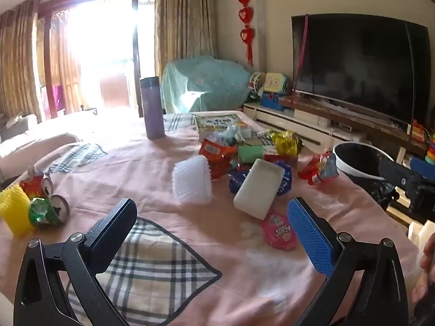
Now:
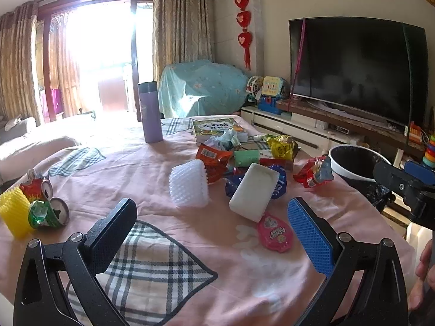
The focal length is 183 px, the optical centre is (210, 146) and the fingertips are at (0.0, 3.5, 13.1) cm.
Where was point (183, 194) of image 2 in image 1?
[186, 190]
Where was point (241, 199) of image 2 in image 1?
[246, 196]
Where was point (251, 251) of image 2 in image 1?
[256, 249]
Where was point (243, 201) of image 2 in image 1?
[247, 198]
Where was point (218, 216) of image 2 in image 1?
[222, 213]
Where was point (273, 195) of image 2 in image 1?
[278, 192]
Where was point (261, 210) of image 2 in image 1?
[266, 207]
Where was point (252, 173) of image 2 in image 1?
[257, 169]
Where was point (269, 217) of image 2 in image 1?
[274, 215]
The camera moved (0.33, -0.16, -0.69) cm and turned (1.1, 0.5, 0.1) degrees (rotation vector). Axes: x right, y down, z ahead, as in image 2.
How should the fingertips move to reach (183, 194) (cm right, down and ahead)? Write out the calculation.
In image 1: (186, 190)
Lens distortion: small
Corrected for the turn = (186, 190) rotated by (-1.1, -0.5, -0.1) degrees = (184, 194)
Shift in x = 184 - 183 = 1 px, too small to triangulate
Estimated depth ~ 28.1 cm
Right of the camera ~ -4.3 cm
Down from the camera ~ 7.5 cm
Offset = (right, down, depth) - fingertips = (-4.3, 7.5, 28.1) - (0.0, 3.5, 13.1) = (-4.3, 4.0, 15.0) cm
Between the fingers? no
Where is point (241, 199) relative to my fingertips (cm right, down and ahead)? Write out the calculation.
In image 1: (246, 196)
Lens distortion: small
Corrected for the turn = (246, 196) rotated by (-1.1, -0.5, -0.1) degrees = (245, 200)
Shift in x = 245 - 241 = 4 px, too small to triangulate
Estimated depth ~ 24.6 cm
Right of the camera ~ 4.3 cm
Down from the camera ~ 7.4 cm
Offset = (right, down, depth) - fingertips = (4.3, 7.4, 24.6) - (0.0, 3.5, 13.1) = (4.3, 3.9, 11.5) cm
Between the fingers? no
